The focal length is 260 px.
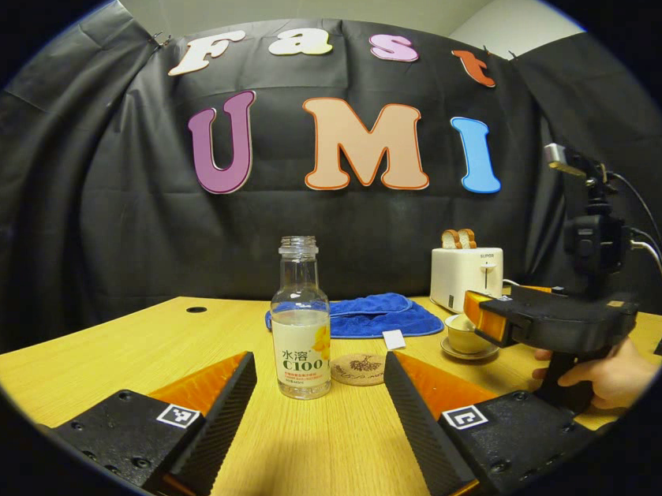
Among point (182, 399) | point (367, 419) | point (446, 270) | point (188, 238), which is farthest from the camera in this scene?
point (188, 238)

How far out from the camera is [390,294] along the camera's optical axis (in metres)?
0.570

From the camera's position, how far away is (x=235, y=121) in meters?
0.504

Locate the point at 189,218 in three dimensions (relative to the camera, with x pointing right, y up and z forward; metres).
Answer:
(-0.389, 0.091, 0.614)

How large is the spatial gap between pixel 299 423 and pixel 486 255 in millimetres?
480

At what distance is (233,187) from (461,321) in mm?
576

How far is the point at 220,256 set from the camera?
645mm

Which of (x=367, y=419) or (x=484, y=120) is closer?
(x=367, y=419)

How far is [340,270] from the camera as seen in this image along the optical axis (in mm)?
665

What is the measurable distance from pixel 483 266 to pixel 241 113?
661mm

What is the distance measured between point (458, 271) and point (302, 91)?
2.223 feet

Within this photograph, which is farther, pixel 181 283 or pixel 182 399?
pixel 181 283

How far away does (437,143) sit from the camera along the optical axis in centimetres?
64.1

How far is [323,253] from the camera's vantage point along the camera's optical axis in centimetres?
65.5

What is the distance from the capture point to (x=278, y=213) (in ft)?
2.066

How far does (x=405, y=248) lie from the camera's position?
66.2 centimetres

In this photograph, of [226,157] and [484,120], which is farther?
[484,120]

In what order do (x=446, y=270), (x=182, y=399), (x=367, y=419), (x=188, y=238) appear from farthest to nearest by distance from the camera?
1. (x=188, y=238)
2. (x=446, y=270)
3. (x=367, y=419)
4. (x=182, y=399)

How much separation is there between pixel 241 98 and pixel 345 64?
0.389m

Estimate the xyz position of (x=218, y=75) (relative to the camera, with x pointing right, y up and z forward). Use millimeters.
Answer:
(-359, 643, 578)

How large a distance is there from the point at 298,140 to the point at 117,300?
30.75 inches

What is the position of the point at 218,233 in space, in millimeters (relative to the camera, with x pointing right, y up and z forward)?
(-302, 46, 633)

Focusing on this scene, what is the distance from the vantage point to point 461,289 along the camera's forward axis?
1.561 feet
